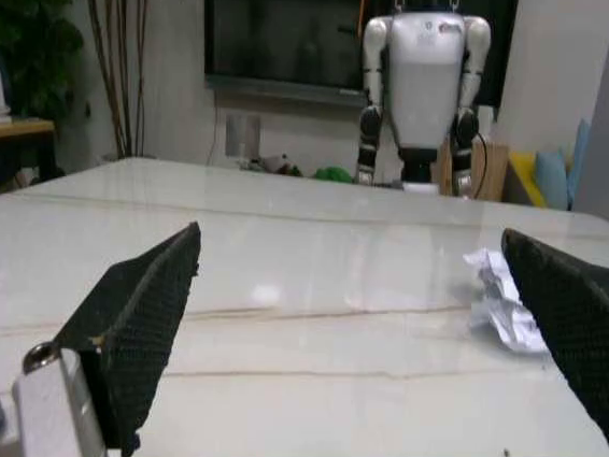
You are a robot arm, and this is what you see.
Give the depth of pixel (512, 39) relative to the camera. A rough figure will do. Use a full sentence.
In this image, the depth of pixel (512, 39) is roughly 7 feet.
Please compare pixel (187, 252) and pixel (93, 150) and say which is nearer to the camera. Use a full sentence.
Between pixel (187, 252) and pixel (93, 150), the lens is nearest to pixel (187, 252).
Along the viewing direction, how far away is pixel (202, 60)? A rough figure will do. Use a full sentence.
The camera sees pixel (202, 60) at a depth of 8 feet.
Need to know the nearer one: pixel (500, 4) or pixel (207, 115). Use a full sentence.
In the comparison between pixel (500, 4) and pixel (207, 115), the closer to the camera is pixel (500, 4).
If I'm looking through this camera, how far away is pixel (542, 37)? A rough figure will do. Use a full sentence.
Pixel (542, 37) is at a depth of 7 feet.
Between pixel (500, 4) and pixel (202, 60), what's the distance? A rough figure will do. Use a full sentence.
Between pixel (500, 4) and pixel (202, 60), the distance is 6 feet.
